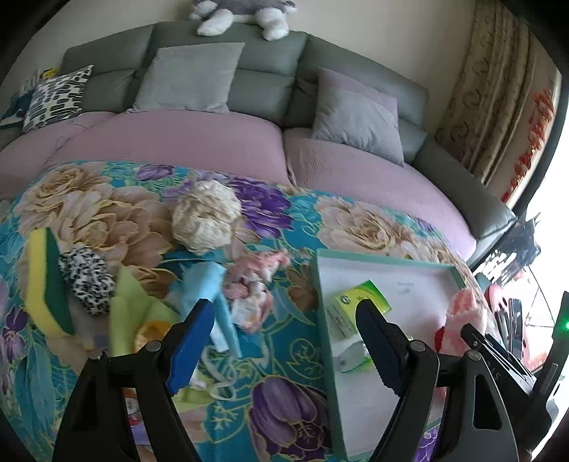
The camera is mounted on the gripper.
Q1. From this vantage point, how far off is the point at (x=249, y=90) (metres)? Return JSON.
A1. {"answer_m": 0.738}

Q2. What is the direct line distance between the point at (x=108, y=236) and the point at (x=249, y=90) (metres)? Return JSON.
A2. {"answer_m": 0.823}

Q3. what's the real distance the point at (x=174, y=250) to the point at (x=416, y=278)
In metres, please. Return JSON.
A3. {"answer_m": 0.356}

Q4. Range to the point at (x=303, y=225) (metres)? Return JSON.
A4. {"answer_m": 0.331}

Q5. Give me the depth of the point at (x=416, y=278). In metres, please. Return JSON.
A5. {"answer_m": 0.307}

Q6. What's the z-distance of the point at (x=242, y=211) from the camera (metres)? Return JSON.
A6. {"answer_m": 0.316}

